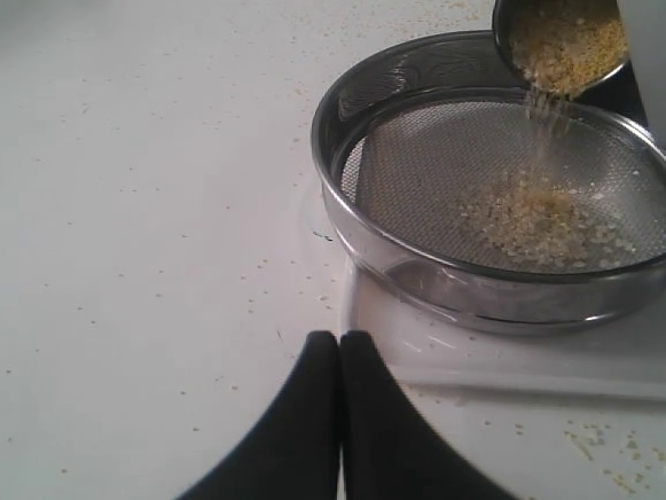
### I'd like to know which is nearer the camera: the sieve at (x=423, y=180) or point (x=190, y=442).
point (x=190, y=442)

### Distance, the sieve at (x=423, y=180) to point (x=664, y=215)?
5.1 in

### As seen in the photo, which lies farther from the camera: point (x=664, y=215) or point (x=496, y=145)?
point (x=496, y=145)

